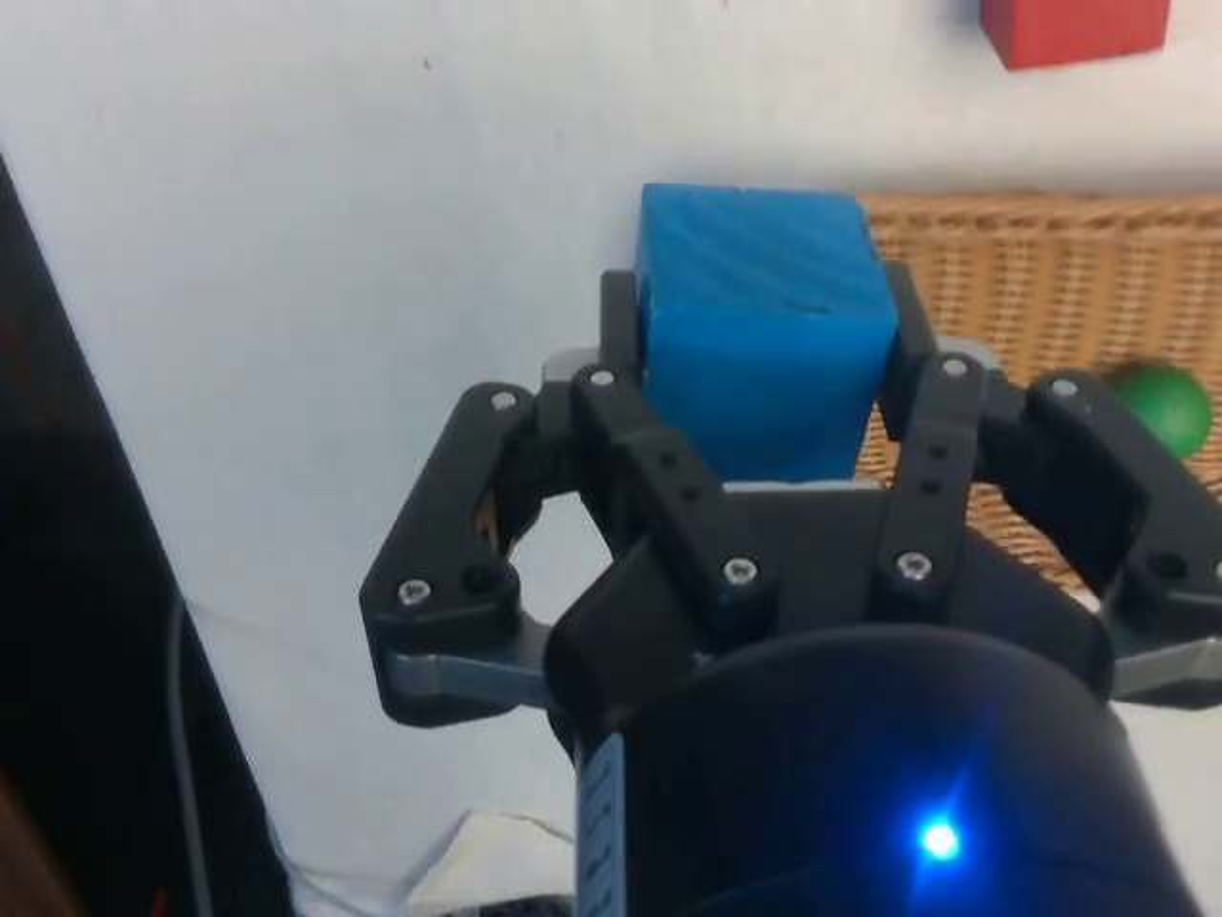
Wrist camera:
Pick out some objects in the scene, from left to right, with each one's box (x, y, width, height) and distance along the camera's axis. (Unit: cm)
- wicker basket: [861, 195, 361, 393], 47.6 cm
- green ball: [1111, 363, 101, 95], 46.3 cm

